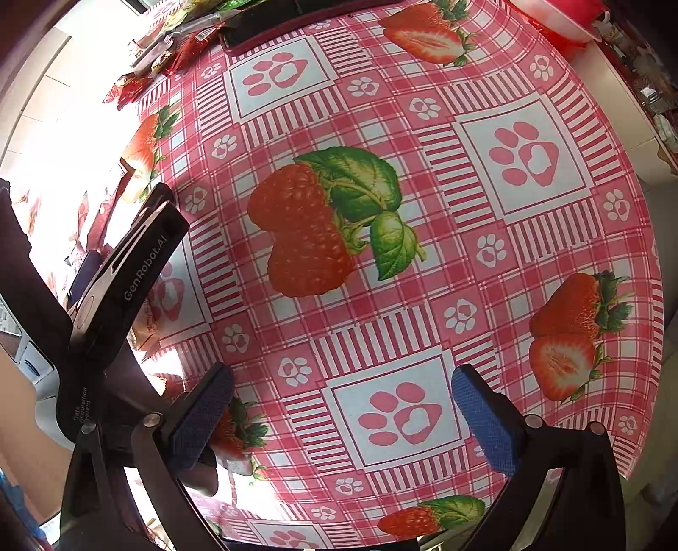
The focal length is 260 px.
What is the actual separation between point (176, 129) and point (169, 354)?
0.664 feet

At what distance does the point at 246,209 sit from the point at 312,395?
13.9cm

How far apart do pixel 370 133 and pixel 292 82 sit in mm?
82

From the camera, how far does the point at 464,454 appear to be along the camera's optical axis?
16.4cm

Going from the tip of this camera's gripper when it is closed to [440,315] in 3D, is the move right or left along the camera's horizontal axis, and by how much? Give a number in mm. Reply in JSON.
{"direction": "right", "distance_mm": 64}

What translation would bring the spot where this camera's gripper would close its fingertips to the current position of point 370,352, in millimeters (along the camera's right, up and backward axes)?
(19, -6, -37)

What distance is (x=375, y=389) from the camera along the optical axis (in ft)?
0.552

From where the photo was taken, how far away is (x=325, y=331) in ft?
0.554

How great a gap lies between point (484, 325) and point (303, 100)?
0.207 m

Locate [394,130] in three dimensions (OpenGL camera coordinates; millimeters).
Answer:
(37, 107, -152)

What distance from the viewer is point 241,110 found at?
0.163m

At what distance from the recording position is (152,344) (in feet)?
0.603

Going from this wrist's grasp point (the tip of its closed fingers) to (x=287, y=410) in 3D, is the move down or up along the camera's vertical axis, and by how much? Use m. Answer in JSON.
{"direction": "down", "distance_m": 0.056}

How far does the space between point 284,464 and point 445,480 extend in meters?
0.141

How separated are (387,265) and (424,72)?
0.522 feet

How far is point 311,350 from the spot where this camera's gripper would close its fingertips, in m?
0.047

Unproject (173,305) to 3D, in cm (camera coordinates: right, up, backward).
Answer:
(-13.6, -1.4, -18.1)

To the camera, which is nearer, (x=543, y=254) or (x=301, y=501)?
(x=543, y=254)

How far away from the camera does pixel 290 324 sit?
0.561 ft

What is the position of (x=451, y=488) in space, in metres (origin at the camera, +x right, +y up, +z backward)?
(0.100, -0.180, -0.167)

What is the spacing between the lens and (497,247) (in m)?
0.151

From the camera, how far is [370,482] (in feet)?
0.578

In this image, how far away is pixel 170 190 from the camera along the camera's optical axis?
6.80 inches
